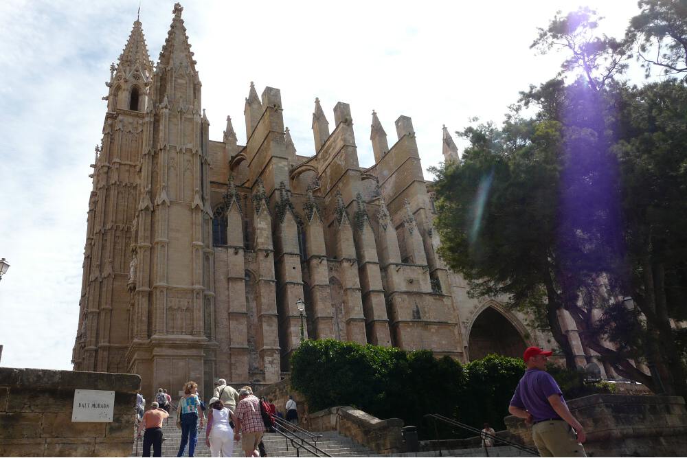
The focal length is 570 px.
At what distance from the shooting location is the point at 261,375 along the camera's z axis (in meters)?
21.4

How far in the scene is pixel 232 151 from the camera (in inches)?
1331

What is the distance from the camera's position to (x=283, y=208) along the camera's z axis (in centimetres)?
2552

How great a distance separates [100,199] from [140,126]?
470 centimetres

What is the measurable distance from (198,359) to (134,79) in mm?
18922

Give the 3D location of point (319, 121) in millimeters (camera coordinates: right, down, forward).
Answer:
(-1442, -6560, 34688)

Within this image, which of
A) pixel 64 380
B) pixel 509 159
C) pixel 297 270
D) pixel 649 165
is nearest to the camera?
pixel 64 380

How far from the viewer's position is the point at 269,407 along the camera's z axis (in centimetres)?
959

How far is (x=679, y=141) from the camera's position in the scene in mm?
10703

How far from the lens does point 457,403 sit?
1642 cm

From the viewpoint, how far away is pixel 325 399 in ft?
47.3

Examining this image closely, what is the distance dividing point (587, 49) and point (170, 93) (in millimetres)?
16779

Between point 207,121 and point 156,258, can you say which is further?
point 207,121

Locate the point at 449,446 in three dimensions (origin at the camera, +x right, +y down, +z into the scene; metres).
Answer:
(2.16, 4.43, 11.60)

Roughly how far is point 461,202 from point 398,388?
17.4 ft

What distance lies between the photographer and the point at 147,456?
6898 millimetres

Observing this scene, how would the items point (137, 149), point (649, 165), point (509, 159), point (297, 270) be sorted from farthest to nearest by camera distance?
point (137, 149), point (297, 270), point (509, 159), point (649, 165)

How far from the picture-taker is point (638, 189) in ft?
37.1

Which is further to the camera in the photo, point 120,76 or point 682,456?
point 120,76

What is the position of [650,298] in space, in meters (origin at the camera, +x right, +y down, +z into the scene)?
(6.32, 1.43, 11.75)

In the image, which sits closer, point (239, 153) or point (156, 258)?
point (156, 258)

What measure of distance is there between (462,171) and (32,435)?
11.0 meters

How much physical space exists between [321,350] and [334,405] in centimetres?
147
